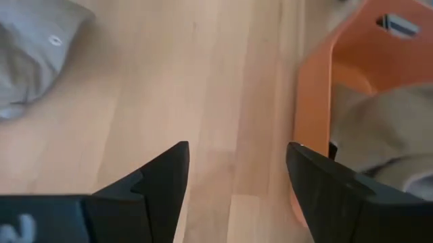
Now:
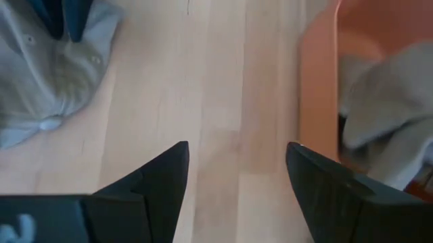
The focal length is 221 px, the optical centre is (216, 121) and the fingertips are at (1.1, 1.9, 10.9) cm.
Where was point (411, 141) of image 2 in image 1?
[395, 178]
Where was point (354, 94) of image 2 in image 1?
[345, 125]
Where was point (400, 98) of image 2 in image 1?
[385, 135]
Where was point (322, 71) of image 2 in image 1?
[316, 101]
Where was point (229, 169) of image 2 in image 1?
[222, 190]
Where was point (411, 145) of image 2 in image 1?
[394, 181]
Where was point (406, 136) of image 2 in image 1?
[391, 173]
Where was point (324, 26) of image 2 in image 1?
[321, 59]
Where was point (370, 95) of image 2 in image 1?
[359, 129]
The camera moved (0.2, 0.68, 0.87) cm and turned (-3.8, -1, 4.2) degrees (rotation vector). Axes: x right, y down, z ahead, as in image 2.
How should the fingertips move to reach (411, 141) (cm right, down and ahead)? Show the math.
Same point in image 1: (395, 178)
Lens distortion: small, but there's too little parallax to triangulate reliably
Depth by eye ~ 13.1 cm
Right of the camera = (x - centre x) * depth / focal length = (411 - 216) * 13.1 / 221 = 11.6 cm
Down from the camera = (y - centre y) * depth / focal length = (141 - 121) * 13.1 / 221 = 1.2 cm
Offset = (right, down, depth) - fingertips = (11.6, 1.2, 13.1) - (1.1, 1.9, 10.9) = (10.5, -0.7, 2.2) cm
Would the fingertips close on that exact spot? no
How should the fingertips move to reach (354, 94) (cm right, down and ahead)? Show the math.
Same point in image 1: (345, 125)
Lens distortion: small
With the camera's turn undone = (345, 125) rotated by (3.8, 1, -4.2) degrees = (350, 101)
Disparity in y = 101 - 94 = 7 px, too small to triangulate
Depth by eye ~ 18.7 cm
Right of the camera ~ 11.9 cm
Down from the camera ~ -2.3 cm
Offset = (right, down, depth) - fingertips = (11.9, -2.3, 18.7) - (1.1, 1.9, 10.9) = (10.8, -4.2, 7.8) cm
Would the fingertips close on that exact spot? no
